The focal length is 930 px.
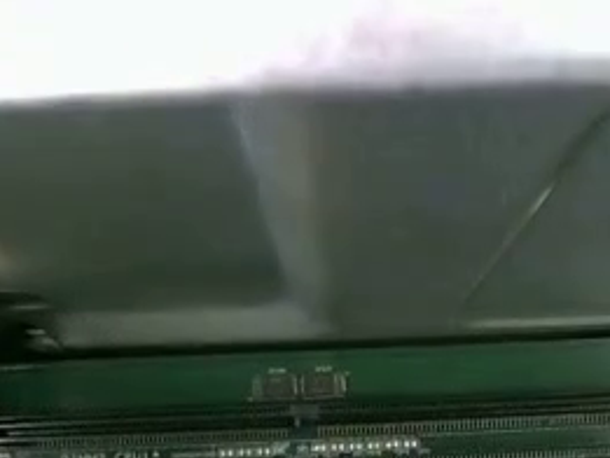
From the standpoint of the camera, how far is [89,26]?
3.2 centimetres

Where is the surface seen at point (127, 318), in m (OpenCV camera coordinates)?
(-0.031, 0.016, 0.165)

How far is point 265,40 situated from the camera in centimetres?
3.2

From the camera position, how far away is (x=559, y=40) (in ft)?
0.10

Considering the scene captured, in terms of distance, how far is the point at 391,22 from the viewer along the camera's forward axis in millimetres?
32

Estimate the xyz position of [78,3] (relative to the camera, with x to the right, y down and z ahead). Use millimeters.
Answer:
(-8, -8, 32)

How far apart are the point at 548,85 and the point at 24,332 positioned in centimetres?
15.2

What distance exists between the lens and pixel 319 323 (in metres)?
0.17

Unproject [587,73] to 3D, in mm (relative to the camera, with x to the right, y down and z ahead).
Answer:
(10, -5, 31)

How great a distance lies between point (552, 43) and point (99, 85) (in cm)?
1.5

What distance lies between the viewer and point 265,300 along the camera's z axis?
0.15 meters

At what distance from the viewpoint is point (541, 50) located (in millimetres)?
31

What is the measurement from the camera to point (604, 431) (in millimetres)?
162

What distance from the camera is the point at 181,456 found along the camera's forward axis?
0.558ft
